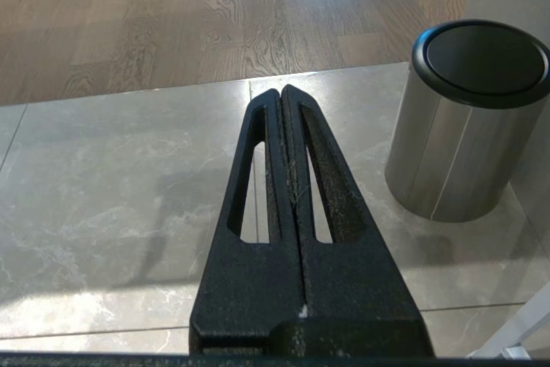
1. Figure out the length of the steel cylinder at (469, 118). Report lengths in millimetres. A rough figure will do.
359 mm
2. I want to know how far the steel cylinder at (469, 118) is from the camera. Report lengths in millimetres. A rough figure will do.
639 mm
